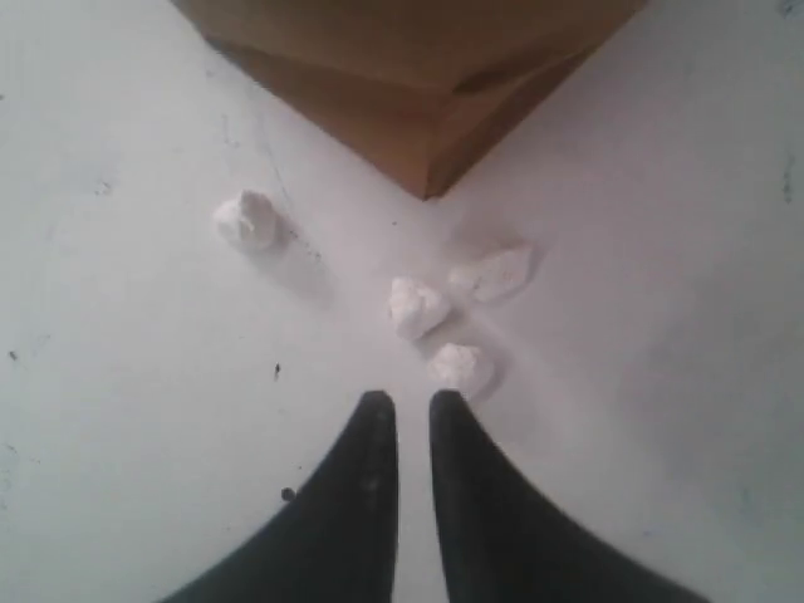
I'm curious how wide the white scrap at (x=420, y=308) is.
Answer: 2.0 centimeters
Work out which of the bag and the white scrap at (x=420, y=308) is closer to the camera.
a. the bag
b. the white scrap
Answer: a
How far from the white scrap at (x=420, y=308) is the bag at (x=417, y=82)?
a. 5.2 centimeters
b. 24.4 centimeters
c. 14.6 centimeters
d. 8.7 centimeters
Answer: d
